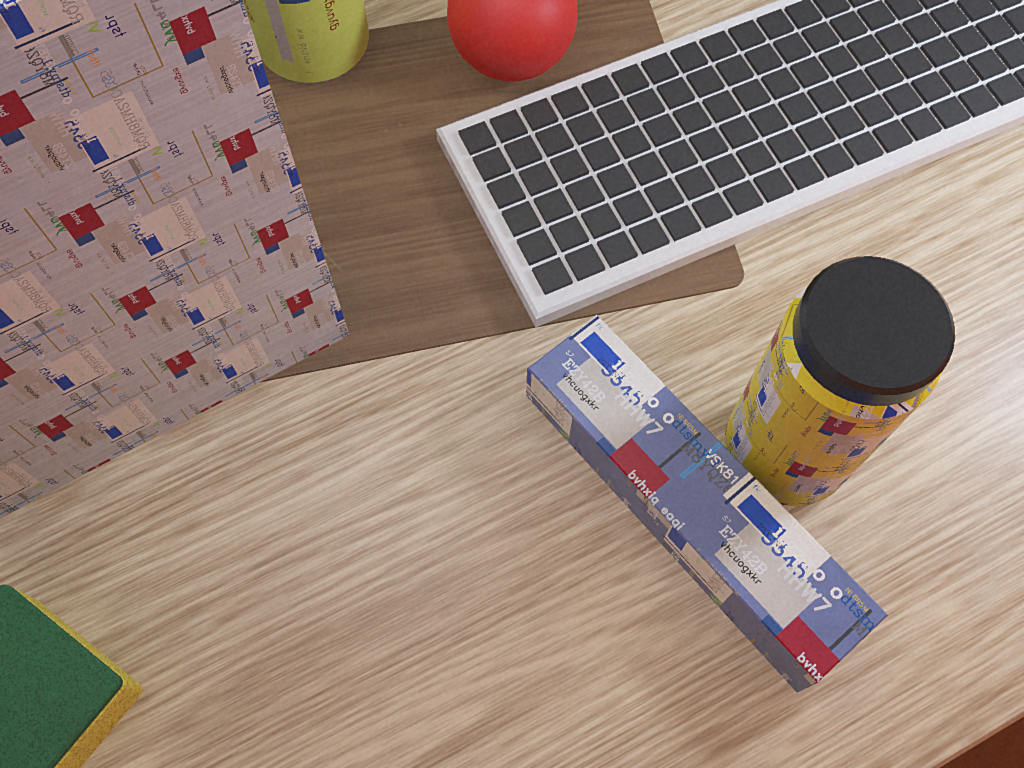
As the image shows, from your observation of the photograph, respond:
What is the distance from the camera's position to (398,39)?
0.629m

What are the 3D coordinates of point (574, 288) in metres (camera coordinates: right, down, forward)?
(0.032, -0.050, 0.549)

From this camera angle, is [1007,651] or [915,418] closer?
[1007,651]

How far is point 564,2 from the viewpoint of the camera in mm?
571

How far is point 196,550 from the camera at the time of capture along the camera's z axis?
0.510 meters

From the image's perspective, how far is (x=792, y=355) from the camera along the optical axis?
1.355 feet

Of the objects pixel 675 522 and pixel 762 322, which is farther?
pixel 762 322

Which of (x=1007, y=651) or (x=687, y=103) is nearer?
(x=1007, y=651)

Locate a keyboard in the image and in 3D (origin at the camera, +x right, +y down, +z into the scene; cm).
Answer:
(729,136), at (12.0, -13.6, 58.2)

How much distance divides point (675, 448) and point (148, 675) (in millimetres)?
265

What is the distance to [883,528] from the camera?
0.516 meters

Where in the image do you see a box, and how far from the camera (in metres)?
[702, 505], 0.482 metres

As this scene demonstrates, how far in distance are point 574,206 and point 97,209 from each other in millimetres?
268

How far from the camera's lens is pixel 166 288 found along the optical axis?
432 millimetres

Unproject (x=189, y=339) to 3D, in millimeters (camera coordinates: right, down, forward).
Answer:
(-144, -20, 473)

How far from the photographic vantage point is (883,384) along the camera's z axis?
389mm

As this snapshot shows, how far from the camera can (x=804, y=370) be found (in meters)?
0.409

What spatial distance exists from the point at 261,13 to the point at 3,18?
0.293 meters

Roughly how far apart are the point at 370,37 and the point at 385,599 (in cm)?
33.5
